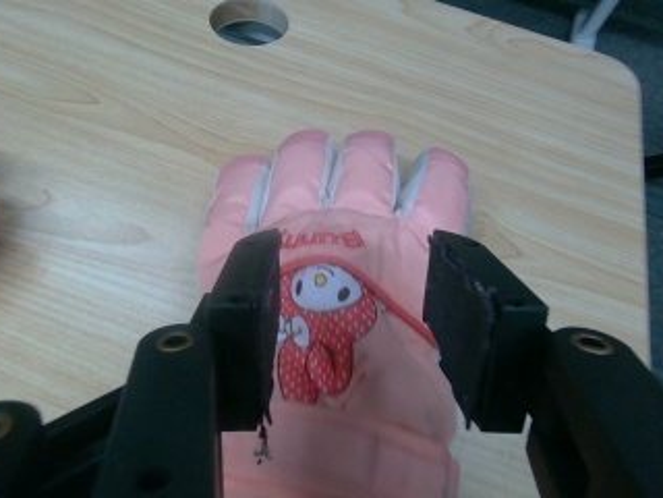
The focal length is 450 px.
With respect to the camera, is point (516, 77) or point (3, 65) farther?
point (516, 77)

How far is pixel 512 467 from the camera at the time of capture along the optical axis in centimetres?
17.1

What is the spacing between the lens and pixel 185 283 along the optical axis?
0.188m

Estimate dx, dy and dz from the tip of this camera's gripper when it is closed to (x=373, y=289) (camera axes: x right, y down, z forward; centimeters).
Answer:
(1.0, 0.6, 3.2)

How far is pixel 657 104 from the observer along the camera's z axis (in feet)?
4.158

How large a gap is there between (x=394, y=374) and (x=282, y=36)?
0.227 metres

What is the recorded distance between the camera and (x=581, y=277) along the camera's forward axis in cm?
22.0

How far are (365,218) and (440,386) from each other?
0.198 feet

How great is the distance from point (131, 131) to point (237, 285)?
183 millimetres

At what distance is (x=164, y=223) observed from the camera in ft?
0.661

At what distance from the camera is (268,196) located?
176 millimetres

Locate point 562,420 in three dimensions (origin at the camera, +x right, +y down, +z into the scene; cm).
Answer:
(3.3, 2.4, 6.5)

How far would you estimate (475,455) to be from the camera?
0.172 m

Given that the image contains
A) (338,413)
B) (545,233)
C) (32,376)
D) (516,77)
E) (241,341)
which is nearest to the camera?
(241,341)

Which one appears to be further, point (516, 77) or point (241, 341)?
point (516, 77)

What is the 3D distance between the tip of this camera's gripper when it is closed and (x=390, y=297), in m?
0.037

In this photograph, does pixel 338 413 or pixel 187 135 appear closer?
pixel 338 413

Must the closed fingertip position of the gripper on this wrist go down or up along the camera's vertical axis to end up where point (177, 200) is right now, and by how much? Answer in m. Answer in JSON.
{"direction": "up", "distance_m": 0.029}

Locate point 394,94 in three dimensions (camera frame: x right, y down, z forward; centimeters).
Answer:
(3.7, -9.1, 26.6)

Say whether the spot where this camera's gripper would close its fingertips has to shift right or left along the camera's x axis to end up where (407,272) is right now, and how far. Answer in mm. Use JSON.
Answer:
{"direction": "right", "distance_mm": 22}

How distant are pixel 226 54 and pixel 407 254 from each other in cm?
18.1

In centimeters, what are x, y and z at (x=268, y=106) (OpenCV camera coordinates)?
(-3.5, -7.8, 24.6)

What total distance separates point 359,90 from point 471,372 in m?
0.215

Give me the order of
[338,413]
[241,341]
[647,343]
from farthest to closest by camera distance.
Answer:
[647,343] > [338,413] > [241,341]

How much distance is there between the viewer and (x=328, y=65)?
0.888 feet

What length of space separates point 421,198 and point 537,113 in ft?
0.497

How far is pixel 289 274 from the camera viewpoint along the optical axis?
151 millimetres
